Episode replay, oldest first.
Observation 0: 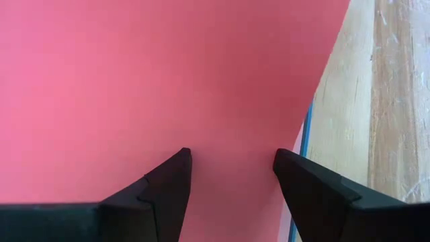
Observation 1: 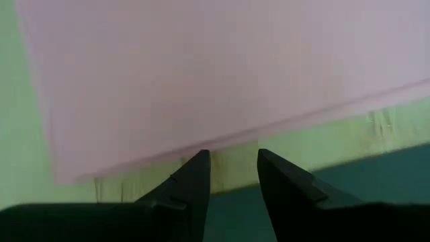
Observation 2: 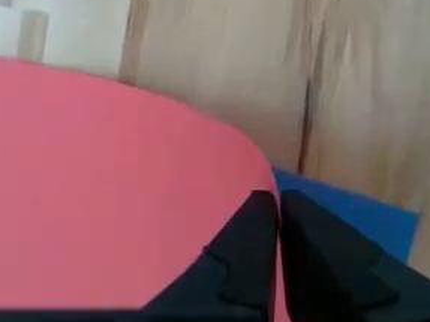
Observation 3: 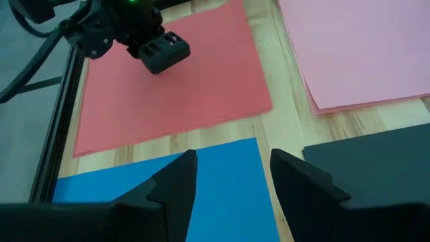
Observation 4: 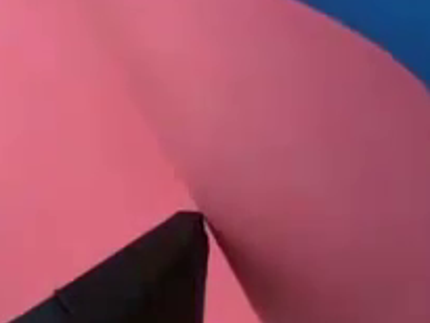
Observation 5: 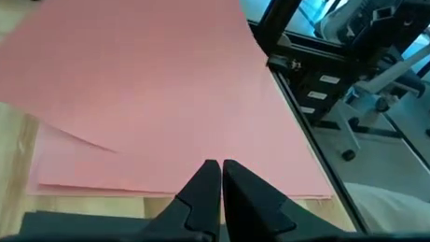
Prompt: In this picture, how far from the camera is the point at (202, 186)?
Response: around 8.1 centimetres

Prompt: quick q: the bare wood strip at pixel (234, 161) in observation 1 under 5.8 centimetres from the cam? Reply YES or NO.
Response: NO

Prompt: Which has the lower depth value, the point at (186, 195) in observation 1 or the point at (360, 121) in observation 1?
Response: the point at (186, 195) in observation 1

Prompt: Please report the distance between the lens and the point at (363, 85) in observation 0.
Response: around 11.4 centimetres

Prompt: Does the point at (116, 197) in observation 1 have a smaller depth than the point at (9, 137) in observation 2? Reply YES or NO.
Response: YES

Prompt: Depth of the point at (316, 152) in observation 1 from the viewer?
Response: around 12.9 centimetres

